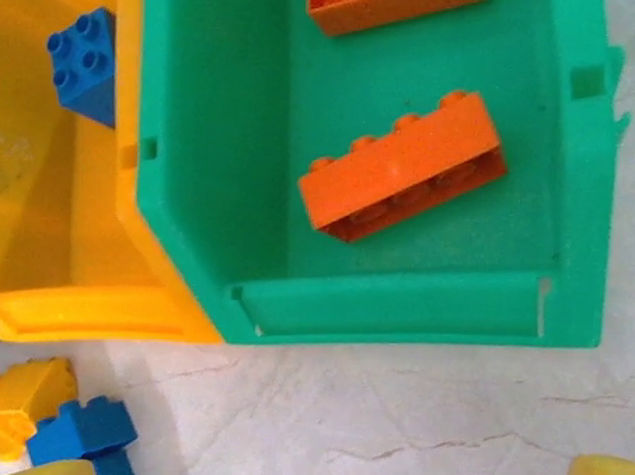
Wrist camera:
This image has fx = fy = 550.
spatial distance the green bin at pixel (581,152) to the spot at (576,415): 10.2 cm
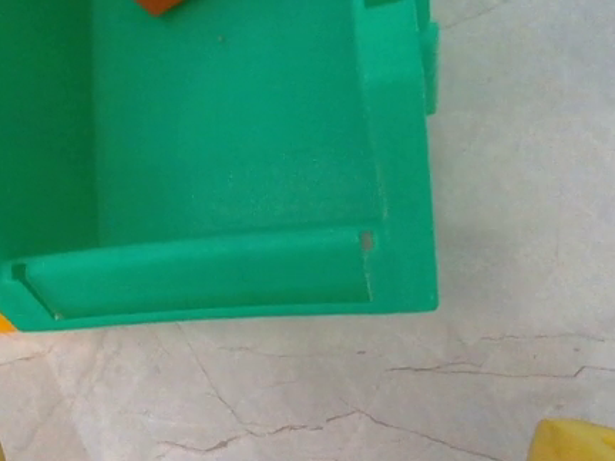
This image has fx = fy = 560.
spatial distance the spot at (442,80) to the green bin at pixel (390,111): 7.9 cm
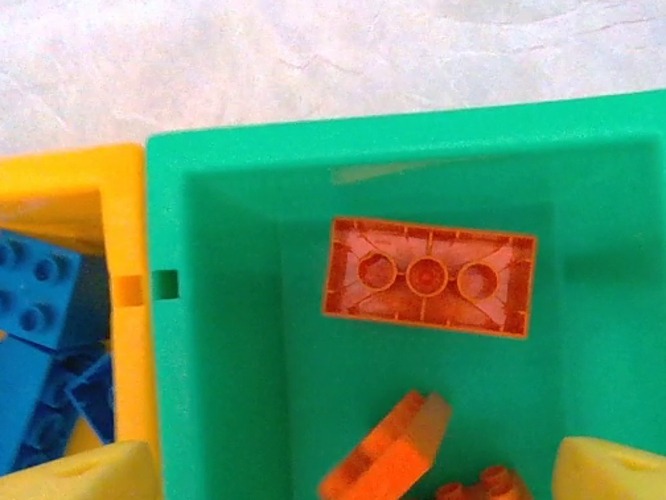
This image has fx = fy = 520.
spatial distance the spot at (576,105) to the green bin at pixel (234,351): 10.0 cm
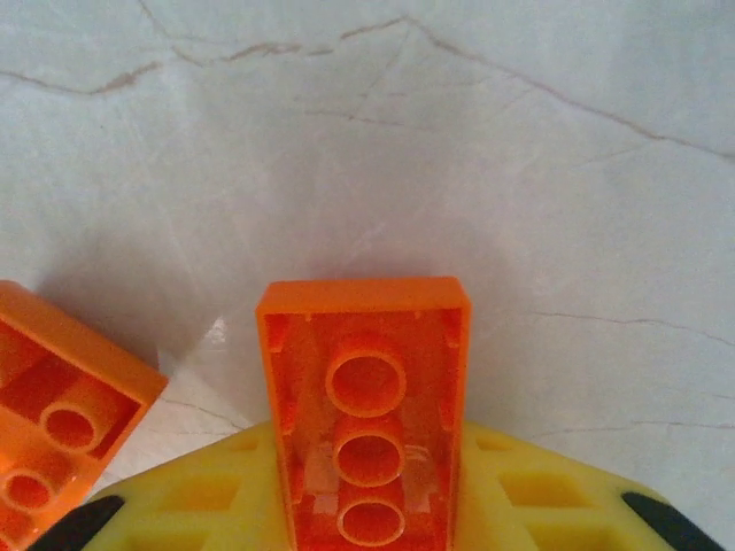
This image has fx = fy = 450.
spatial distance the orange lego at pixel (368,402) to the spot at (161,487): 3.3 cm
